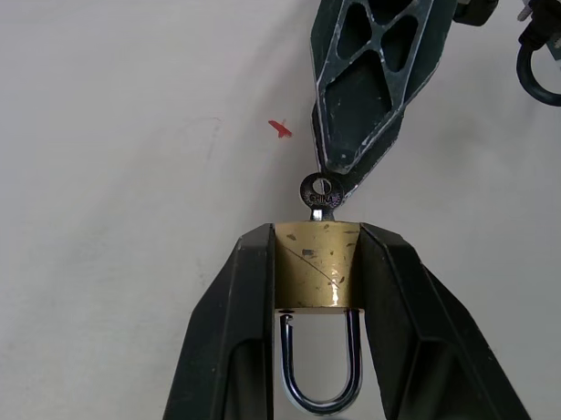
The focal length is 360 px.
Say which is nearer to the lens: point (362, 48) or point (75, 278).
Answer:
point (362, 48)
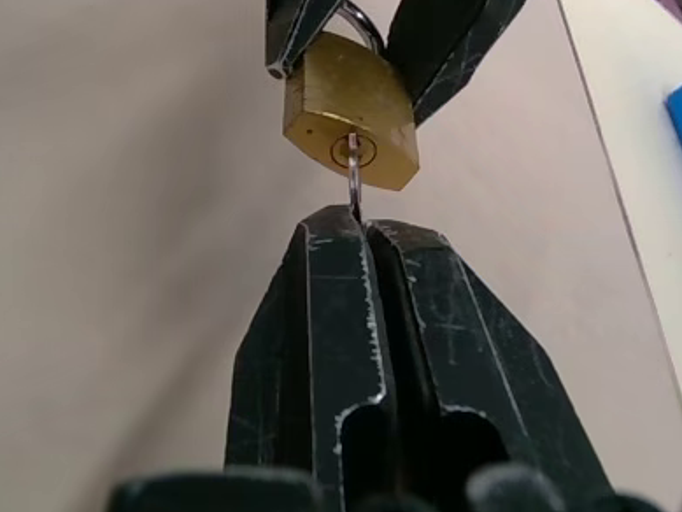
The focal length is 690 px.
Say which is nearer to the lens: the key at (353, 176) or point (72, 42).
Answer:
key at (353, 176)
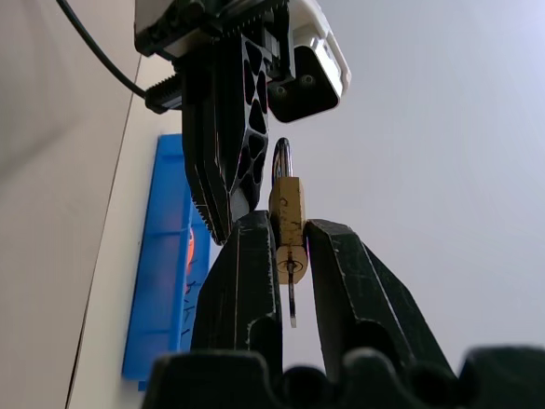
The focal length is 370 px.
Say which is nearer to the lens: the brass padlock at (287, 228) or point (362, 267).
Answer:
point (362, 267)
